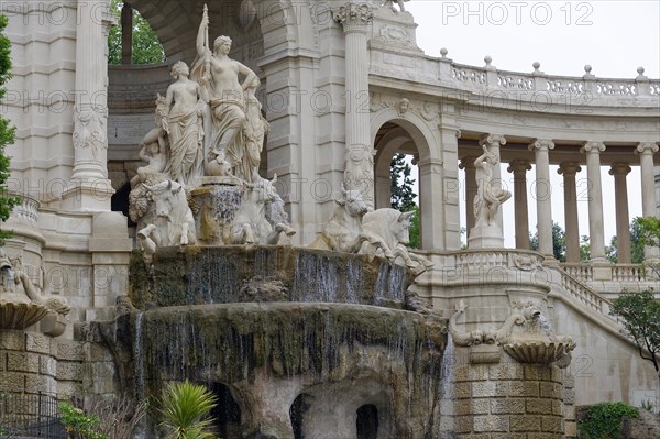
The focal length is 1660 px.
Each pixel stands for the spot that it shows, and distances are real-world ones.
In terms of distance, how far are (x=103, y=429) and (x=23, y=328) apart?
632 centimetres

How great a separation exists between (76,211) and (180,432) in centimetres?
1211

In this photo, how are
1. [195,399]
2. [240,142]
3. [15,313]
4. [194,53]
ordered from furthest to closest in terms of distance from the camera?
1. [194,53]
2. [240,142]
3. [15,313]
4. [195,399]

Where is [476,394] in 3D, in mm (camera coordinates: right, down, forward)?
(4249, 5061, 47906)

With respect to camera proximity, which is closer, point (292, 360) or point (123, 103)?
point (292, 360)

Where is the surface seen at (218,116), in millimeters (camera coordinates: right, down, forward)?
(-3174, -2939, 47062)

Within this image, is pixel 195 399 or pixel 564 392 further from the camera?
pixel 564 392

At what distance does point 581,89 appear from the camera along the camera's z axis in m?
63.3

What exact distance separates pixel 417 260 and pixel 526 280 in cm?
495

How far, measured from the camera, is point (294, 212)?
50.4 metres

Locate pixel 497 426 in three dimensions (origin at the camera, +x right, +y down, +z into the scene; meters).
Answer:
(4.82, 5.94, 47.53)

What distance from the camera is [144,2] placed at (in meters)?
57.2

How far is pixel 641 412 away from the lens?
5066 cm

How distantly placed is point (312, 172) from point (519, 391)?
9.33 metres

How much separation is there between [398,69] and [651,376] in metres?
13.5

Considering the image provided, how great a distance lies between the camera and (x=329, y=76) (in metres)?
51.4

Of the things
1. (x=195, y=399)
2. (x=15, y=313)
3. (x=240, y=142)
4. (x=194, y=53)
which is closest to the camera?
(x=195, y=399)

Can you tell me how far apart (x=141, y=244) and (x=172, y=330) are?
419 cm

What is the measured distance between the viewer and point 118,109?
57375 mm

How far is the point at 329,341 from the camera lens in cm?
3806

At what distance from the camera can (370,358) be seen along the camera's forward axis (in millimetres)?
38500

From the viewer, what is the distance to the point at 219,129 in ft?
154

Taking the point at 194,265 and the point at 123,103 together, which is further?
the point at 123,103
